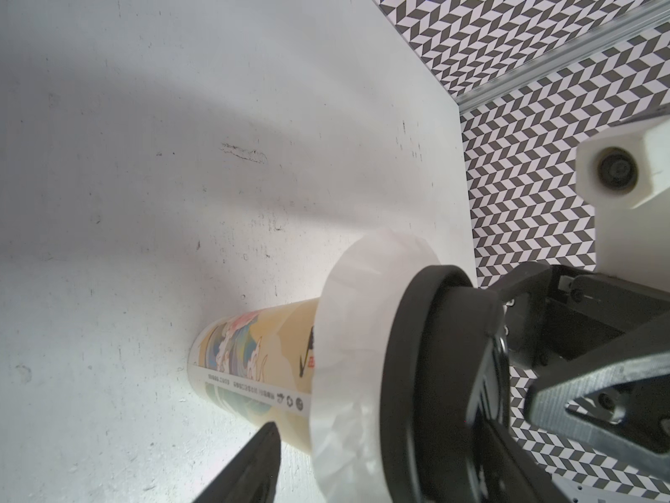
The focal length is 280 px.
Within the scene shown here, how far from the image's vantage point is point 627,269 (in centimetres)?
14.0

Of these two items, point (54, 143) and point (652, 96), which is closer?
point (54, 143)

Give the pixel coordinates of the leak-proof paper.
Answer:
(354,326)

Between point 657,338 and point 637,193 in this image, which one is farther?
point 637,193

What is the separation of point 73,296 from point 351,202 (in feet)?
0.890

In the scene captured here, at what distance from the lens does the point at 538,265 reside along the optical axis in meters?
0.178

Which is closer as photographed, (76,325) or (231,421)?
(76,325)

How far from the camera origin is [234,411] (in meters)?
0.150

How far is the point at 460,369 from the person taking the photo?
0.269ft

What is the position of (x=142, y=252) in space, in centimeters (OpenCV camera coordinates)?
(-12.3, 0.1, 19.2)

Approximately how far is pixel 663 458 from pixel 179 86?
1.087ft

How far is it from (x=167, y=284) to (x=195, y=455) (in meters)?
0.111

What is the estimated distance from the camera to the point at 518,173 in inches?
26.99

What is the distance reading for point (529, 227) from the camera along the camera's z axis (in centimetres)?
67.4

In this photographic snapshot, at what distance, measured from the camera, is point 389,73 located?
48.2cm

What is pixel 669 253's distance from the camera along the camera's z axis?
121 millimetres

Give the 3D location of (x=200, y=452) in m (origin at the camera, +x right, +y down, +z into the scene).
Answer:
(-0.093, 0.131, 0.199)

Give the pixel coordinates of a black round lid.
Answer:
(431,348)

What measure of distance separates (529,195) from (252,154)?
694 mm
